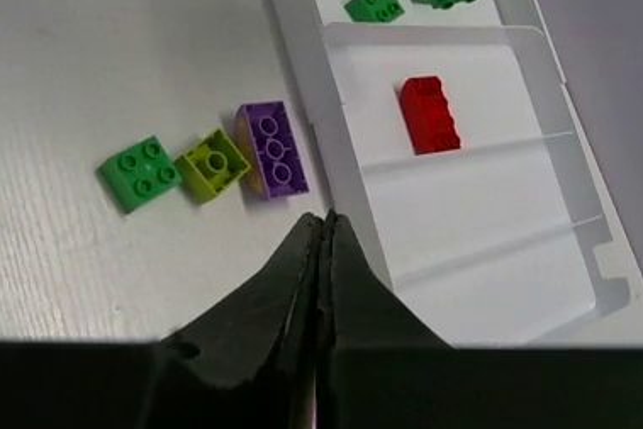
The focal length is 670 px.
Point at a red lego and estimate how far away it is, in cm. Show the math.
Location: (424, 104)
Edge pixels: (416, 78), (439, 151)
Size in pixels = √((439 - 416)² + (151 - 78)²) = 77 px
Physical size ≈ 6.0 cm
Distance from the camera = focal length · physical size / size in pixels = 670 · 6.0 / 77 = 52.2 cm
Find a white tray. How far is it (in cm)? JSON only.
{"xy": [480, 231], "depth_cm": 53.9}
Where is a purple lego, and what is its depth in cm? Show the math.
Location: (262, 128)
Edge pixels: (255, 104), (281, 196)
Size in pixels = √((281 - 255)² + (196 - 104)²) = 96 px
Physical size ≈ 6.2 cm
Distance from the camera = focal length · physical size / size in pixels = 670 · 6.2 / 96 = 43.3 cm
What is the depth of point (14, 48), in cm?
36.8
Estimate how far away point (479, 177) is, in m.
0.558
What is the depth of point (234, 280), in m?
0.403
